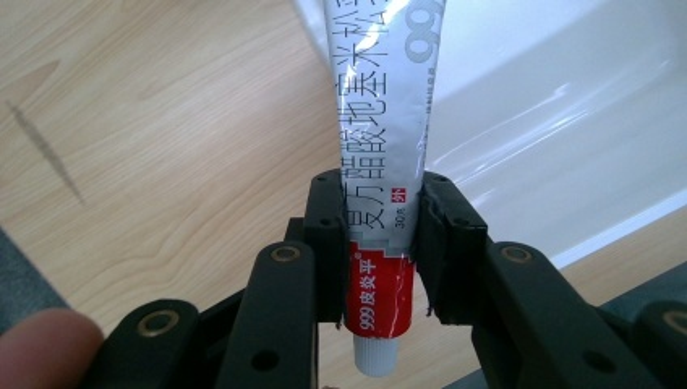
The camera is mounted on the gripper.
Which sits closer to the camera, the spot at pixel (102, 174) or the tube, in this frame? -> the tube
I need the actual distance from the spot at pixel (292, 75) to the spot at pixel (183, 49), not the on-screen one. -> 81 mm
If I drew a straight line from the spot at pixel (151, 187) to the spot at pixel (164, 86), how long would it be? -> 79 mm
